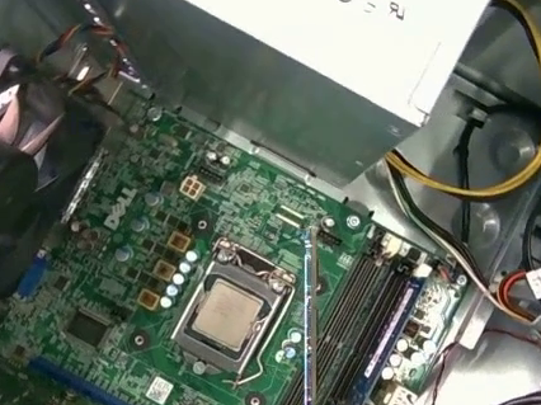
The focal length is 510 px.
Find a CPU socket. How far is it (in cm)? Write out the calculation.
Pixel: (235, 310)
Opposite edges: (208, 363), (261, 256)
Apparent size = √((261 − 208)² + (363 − 256)²) = 119 px
Actual size ≈ 6.7 cm
Depth = focal length × actual size ÷ apparent size = 510 × 6.7 ÷ 119 = 28.7 cm
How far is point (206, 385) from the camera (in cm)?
28.8
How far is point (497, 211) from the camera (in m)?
0.31
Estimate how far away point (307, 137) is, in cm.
23.3
